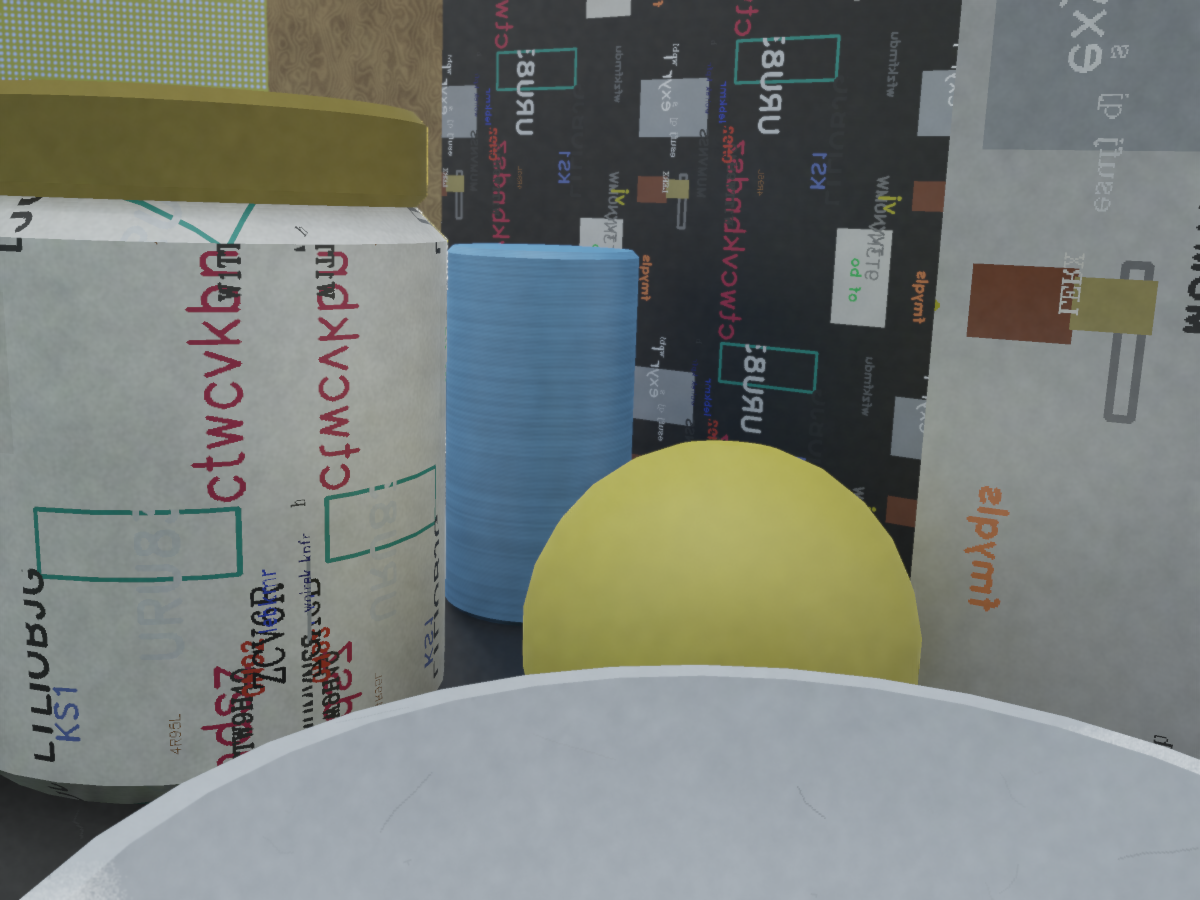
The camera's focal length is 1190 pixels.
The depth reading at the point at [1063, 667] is 0.166 metres.
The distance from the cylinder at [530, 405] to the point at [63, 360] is 0.103 metres.
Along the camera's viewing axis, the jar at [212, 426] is 0.160 metres out.
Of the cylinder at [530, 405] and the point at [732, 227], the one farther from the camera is the point at [732, 227].
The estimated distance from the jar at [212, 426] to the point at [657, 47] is 0.170 metres.
